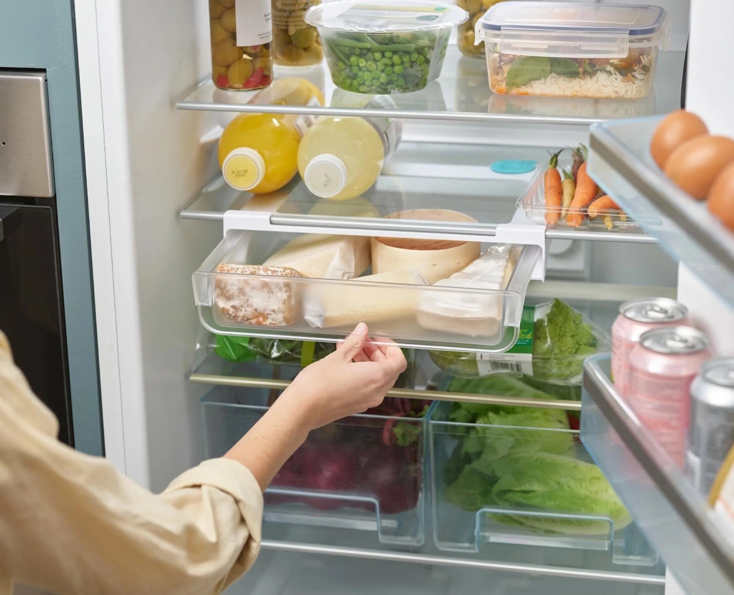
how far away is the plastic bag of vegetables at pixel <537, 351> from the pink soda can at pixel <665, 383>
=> 0.56 m
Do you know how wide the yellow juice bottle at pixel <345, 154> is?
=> 0.10 m
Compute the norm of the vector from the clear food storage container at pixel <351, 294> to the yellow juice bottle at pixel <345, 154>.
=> 0.17 m
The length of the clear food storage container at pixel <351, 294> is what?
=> 0.35 m
